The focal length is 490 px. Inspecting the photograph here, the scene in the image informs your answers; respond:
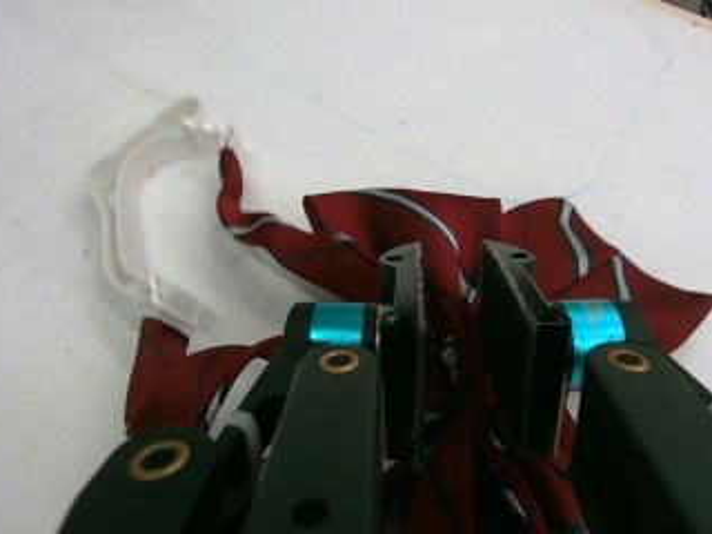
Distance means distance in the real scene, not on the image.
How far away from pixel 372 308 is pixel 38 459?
0.301 feet

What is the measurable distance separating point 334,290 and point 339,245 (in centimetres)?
1.2

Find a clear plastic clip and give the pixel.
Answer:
[139,212]

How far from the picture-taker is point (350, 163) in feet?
0.591

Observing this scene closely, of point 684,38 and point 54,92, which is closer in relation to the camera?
point 54,92

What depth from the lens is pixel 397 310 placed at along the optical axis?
0.269 ft

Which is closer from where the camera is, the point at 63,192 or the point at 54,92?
the point at 63,192

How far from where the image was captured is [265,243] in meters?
0.149

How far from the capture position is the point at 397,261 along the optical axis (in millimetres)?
97

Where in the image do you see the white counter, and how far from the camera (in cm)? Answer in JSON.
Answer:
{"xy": [488, 92], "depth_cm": 21.0}

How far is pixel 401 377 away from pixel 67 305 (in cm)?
10.9

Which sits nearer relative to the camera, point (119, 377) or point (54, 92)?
point (119, 377)

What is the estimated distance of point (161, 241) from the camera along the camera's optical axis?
157 mm

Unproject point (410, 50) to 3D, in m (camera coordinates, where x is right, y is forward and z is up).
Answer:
(0.026, 0.228, 0.104)

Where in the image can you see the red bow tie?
(455,236)

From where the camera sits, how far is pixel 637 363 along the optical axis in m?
0.065

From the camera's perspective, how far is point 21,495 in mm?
115

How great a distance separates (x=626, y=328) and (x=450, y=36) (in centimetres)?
20.5

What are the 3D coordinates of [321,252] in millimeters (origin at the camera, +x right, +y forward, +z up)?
(-9, 135, 4)

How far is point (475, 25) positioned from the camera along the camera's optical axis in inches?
9.64
